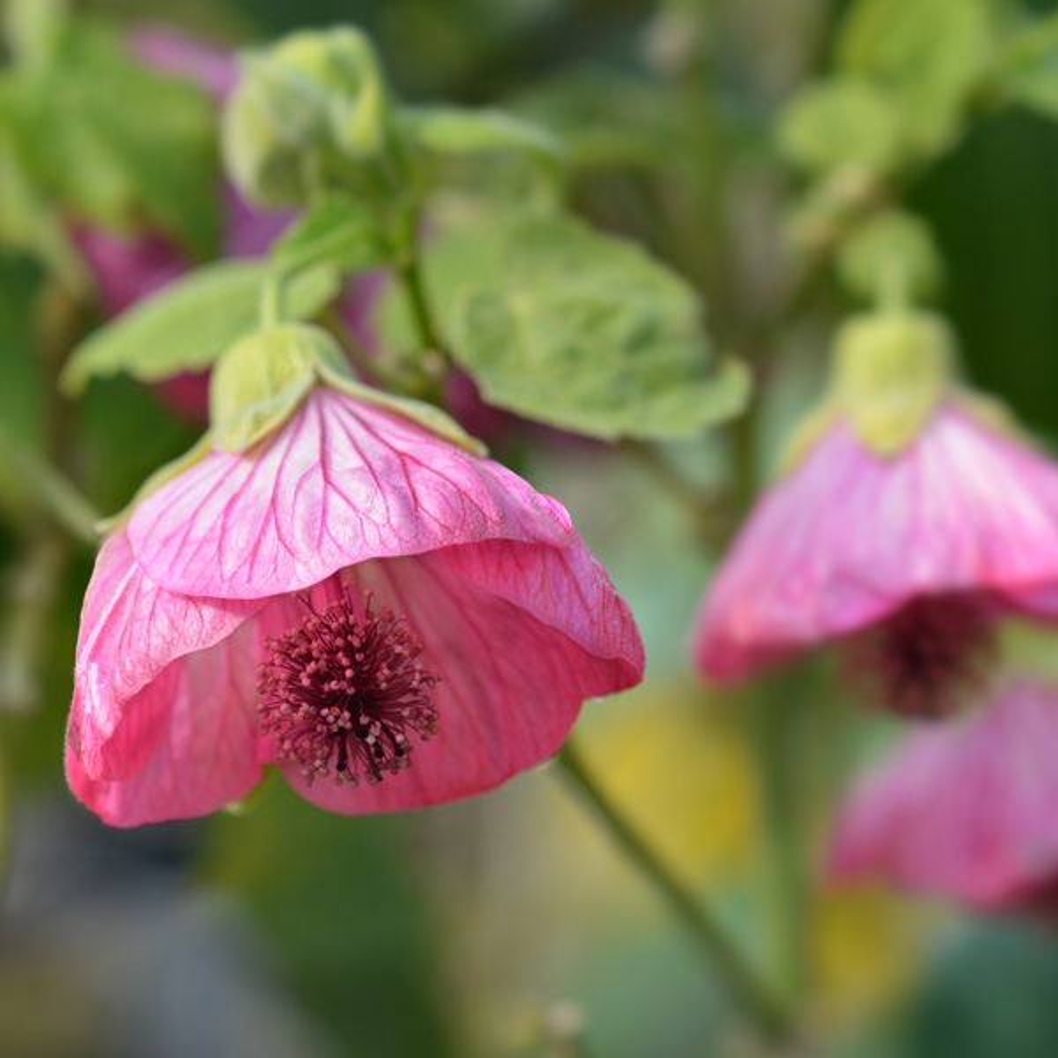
Which lies at a shorter distance from the camera: the surface at x=815, y=452 or the pink petal located at x=330, y=505?

The pink petal located at x=330, y=505.

Find the distance between the green calyx located at x=279, y=394 and the camera.

Roughly 22.1 cm.

From this vantage point, how far off is the pink flower bell shape located at x=337, y=625?

Roughly 21.9 cm.

Estimate how far the green calyx located at x=279, y=394 lies from the green leaf located at x=579, y=330 in the physical scene.

Roughly 3.6 cm.

Looking at this photo, what's the depth of the surface at x=78, y=103?

Roughly 30.2 cm.

Based on this photo, what's the distance between the pink flower bell shape located at x=337, y=625 and the pink petal located at x=330, y=505?

Roughly 1.8 cm.

Guess how far the surface at x=263, y=149 is from the lens.

Roughly 24.0 cm.

